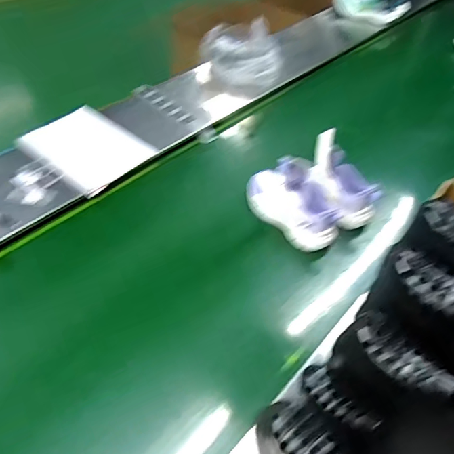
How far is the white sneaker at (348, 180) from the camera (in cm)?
91.0
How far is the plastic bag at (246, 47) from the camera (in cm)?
126.9
